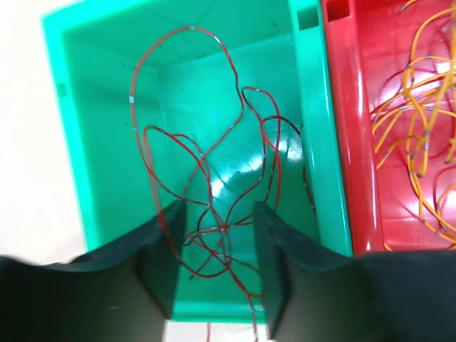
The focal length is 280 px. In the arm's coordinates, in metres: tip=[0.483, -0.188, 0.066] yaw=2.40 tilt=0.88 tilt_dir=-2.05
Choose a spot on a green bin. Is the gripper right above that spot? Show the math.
Green bin: pixel (98, 39)
Spot straight below the gripper: (240, 195)
Gap right in the picture ≈ -0.054 m
Gap up in the picture ≈ 0.085 m
Picture right, in the arm's axes = (cos(yaw), sin(yaw)) = (cos(2.40), sin(2.40)) = (-0.737, 0.675)
Picture up, in the arm's axes = (-sin(yaw), cos(yaw)) = (-0.675, -0.737)
Move = gap right × picture right + gap up × picture up = -0.054 × (-0.737, 0.675) + 0.085 × (-0.675, -0.737) = (-0.018, -0.099) m
Target = tip + move = (0.483, -0.188) + (-0.018, -0.099) = (0.465, -0.287) m
Length of the move = √((-0.018)² + (-0.099)²) = 0.101 m
Lined up (within 0.02 m)? 0.101 ≥ 0.02, so no
